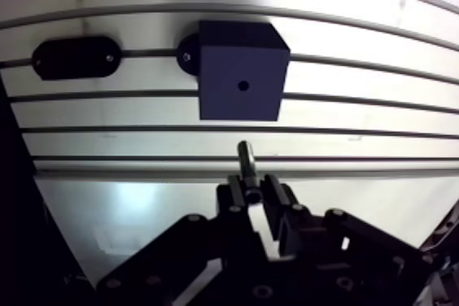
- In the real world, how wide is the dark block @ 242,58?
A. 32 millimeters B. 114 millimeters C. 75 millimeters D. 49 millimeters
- C
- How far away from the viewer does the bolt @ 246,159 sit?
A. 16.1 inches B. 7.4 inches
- B
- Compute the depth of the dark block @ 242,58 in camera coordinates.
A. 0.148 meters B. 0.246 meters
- B
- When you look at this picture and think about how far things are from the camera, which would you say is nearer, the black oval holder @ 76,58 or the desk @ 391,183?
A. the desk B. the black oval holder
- B
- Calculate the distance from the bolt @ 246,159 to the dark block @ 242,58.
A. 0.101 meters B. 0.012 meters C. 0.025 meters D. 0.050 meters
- A
